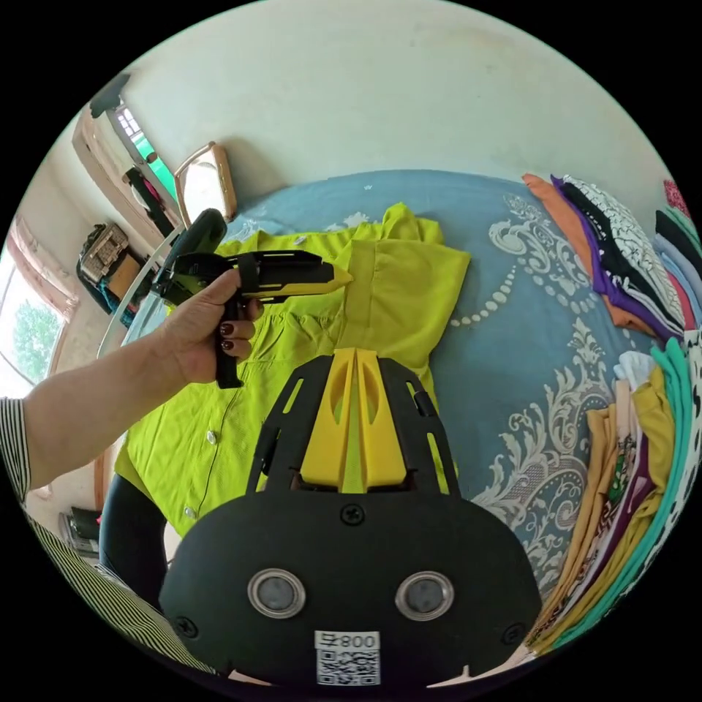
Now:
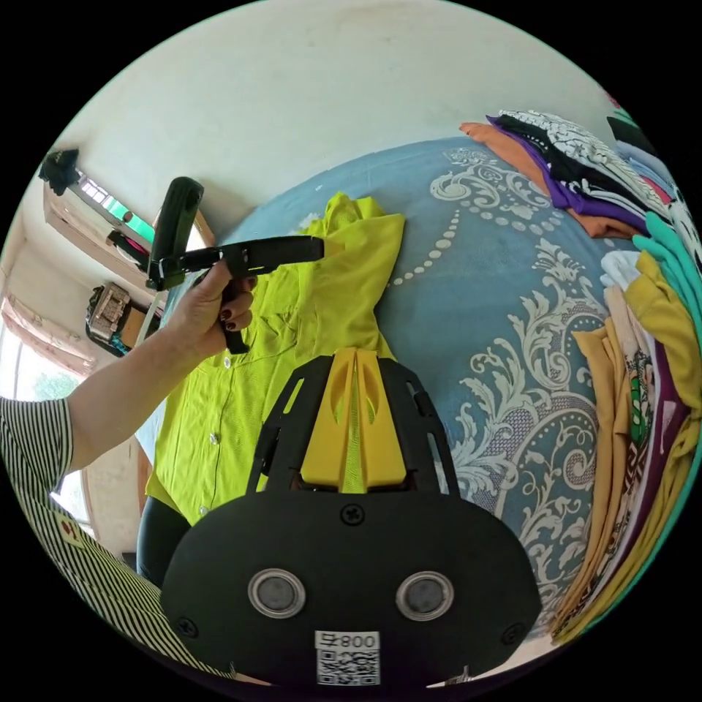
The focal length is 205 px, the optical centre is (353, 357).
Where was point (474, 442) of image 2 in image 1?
[500, 487]
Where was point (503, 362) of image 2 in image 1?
[533, 424]
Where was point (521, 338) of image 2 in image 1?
[549, 406]
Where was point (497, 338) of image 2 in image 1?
[533, 403]
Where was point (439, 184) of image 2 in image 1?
[498, 231]
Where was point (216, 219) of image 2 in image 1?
[243, 185]
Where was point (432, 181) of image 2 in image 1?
[491, 225]
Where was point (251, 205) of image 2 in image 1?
[286, 181]
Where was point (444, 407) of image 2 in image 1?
[483, 457]
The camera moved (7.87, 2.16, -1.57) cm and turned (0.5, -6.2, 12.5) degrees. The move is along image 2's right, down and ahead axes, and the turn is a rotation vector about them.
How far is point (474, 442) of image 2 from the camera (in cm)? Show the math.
Match in image 1: (500, 487)
Lens distortion: too large to triangulate
Estimated depth ≈ 13.8 cm
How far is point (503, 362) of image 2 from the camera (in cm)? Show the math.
Match in image 1: (533, 424)
Lens distortion: too large to triangulate
Estimated depth ≈ 14.7 cm
